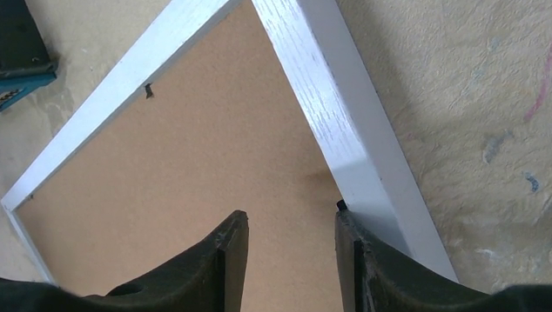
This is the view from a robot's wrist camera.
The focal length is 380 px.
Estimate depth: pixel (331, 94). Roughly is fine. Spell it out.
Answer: thirteen centimetres
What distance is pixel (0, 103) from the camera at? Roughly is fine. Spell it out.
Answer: thirty-six centimetres
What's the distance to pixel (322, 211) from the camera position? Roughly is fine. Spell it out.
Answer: seventeen centimetres
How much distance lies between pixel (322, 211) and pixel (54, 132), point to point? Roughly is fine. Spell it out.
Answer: twenty-eight centimetres
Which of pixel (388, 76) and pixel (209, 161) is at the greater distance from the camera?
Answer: pixel (209, 161)
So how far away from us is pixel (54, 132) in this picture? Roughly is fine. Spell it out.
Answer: thirty-four centimetres
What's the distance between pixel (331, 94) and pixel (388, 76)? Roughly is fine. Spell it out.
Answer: three centimetres
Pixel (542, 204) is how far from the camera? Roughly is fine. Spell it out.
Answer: twelve centimetres
